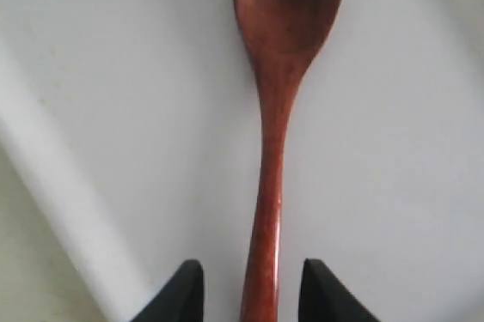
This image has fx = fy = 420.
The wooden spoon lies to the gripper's right.
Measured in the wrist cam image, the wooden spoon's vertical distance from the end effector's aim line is 7.0 centimetres up.
